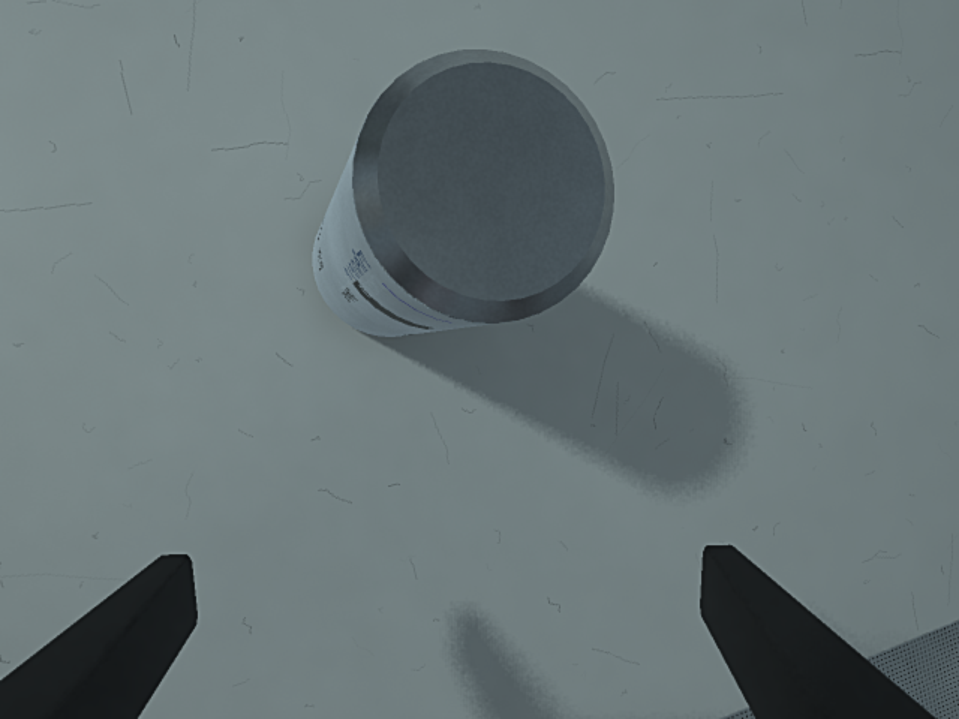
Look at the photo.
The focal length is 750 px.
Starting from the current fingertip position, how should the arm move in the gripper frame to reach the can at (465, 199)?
0.4 cm to the right, 7.8 cm up and 0.2 cm forward
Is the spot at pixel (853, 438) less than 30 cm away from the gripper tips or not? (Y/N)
Y
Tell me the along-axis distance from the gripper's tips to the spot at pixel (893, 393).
18.0 cm
